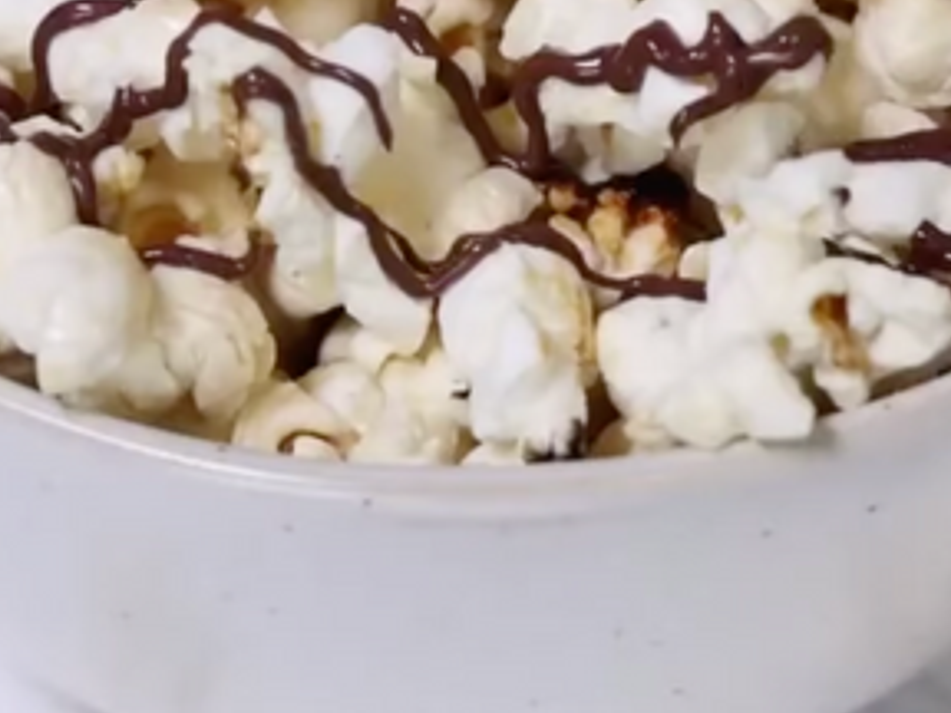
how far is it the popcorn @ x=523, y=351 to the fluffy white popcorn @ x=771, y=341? Around 0.026 metres
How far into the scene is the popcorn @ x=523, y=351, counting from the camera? Around 0.423 metres
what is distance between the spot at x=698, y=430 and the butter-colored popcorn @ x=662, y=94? Around 0.040 metres
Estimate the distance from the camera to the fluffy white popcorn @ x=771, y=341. Around 0.419 metres
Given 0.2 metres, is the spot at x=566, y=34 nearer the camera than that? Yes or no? No
